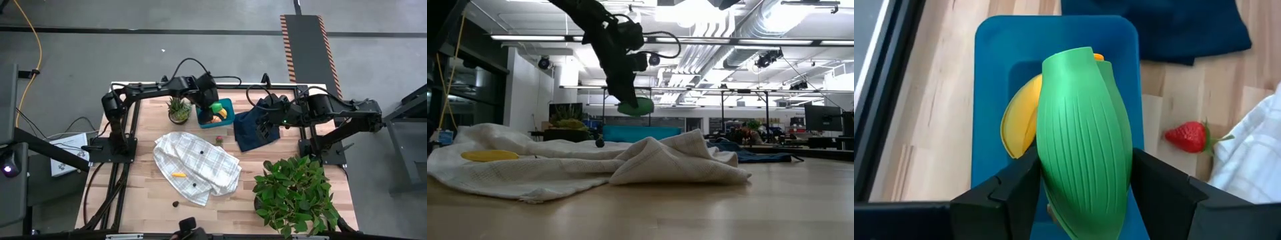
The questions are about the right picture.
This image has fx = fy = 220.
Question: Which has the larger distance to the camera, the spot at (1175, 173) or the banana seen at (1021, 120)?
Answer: The banana seen at (1021, 120)

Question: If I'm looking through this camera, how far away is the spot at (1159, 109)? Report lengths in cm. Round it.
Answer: 23 cm

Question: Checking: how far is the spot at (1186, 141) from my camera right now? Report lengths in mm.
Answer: 205 mm

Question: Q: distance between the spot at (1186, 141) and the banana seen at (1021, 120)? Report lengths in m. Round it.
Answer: 0.16 m

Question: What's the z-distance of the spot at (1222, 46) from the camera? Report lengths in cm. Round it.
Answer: 24 cm

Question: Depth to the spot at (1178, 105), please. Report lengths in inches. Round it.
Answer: 9 in

